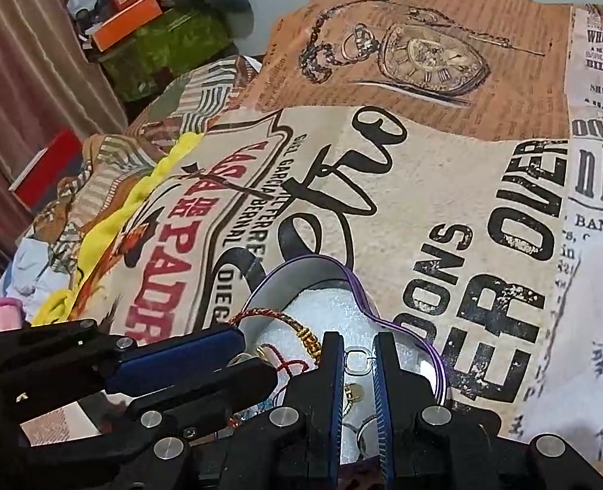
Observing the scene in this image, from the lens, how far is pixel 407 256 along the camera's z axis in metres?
0.188

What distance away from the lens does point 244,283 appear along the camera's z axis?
0.222 metres

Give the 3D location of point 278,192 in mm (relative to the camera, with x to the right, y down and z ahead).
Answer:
(-17, -39, 275)

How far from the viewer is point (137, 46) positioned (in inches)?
47.08

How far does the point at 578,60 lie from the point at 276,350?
19.70 inches

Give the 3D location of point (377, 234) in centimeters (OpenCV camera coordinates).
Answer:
(4.2, -0.6, 20.5)

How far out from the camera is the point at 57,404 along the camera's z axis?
112 mm

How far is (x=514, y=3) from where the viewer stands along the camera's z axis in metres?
0.393

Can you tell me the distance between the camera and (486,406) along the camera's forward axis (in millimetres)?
137

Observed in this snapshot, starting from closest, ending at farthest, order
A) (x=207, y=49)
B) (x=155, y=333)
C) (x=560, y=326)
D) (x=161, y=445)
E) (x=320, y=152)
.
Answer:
1. (x=161, y=445)
2. (x=560, y=326)
3. (x=155, y=333)
4. (x=320, y=152)
5. (x=207, y=49)

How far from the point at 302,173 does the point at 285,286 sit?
0.133m

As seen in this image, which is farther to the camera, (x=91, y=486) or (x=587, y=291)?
(x=587, y=291)

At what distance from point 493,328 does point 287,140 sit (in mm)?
252

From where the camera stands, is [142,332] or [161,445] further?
[142,332]

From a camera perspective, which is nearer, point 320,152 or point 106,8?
point 320,152

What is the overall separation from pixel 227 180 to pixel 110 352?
20.1 cm

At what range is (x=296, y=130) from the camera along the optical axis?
343 mm

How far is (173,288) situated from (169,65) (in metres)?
1.371

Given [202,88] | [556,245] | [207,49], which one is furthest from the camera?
[207,49]

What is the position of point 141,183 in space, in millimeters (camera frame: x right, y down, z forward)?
(-218, -82, 464)

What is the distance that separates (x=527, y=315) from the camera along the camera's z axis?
152mm

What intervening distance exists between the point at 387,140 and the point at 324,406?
235 millimetres

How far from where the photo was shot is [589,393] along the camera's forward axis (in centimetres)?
10.8
